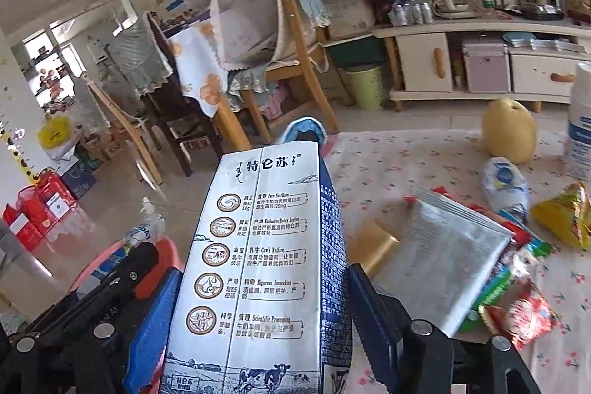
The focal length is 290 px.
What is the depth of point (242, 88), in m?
1.442
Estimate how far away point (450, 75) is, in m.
1.070
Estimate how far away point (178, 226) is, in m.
1.420
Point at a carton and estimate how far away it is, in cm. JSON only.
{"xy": [259, 285], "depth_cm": 10.1}
